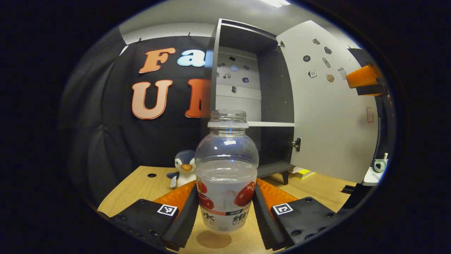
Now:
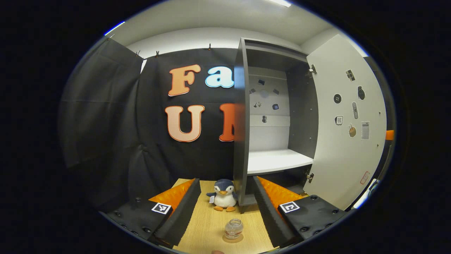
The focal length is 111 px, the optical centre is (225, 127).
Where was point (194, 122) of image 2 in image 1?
[160, 97]
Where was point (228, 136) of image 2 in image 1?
[195, 111]
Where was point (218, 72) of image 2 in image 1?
[191, 53]
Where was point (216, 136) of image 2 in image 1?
[182, 112]
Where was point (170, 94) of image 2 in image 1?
[140, 71]
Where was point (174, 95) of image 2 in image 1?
[144, 72]
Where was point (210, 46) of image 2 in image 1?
[189, 34]
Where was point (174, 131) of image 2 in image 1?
[138, 107]
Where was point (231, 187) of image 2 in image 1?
[196, 161]
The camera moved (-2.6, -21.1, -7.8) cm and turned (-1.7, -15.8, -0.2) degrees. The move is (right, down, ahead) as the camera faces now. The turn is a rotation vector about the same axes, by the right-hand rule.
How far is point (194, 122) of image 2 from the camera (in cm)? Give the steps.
In image 1: (160, 97)
Lens distortion: too large to triangulate
Estimated depth ≈ 82.0 cm
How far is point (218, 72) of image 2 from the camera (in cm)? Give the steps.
In image 1: (191, 53)
Lens distortion: too large to triangulate
Estimated depth ≈ 83.6 cm
